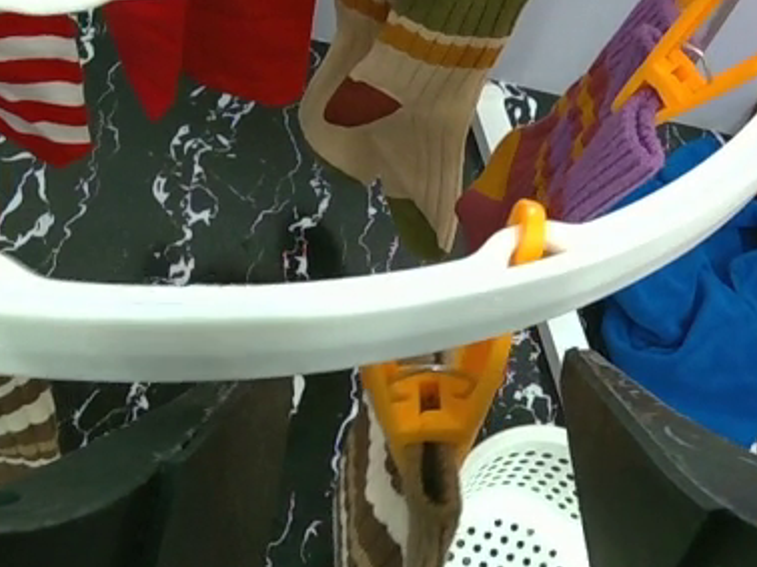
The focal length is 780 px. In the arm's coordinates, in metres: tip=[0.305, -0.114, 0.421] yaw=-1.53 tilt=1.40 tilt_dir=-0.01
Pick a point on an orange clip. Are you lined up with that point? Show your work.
Orange clip: pixel (431, 401)
Spot straight below the gripper: (431, 368)
Offset right in the picture ≈ 0.003 m
Offset up in the picture ≈ -0.002 m
Picture right, in the arm's axes = (cos(yaw), sin(yaw)) = (cos(-1.53), sin(-1.53)) = (0.041, -0.999)
Picture up, in the arm's axes = (-sin(yaw), cos(yaw)) = (0.999, 0.041)
Move = offset right × picture right + offset up × picture up = 0.003 × (0.041, -0.999) + (-0.002) × (0.999, 0.041) = (-0.002, -0.003) m
New position = tip + move = (0.305, -0.114) + (-0.002, -0.003) = (0.303, -0.117) m
Length of the move = √((-0.002)² + (-0.003)²) = 0.004 m
Lined up (within 0.02 m)? 0.004 < 0.02, so yes
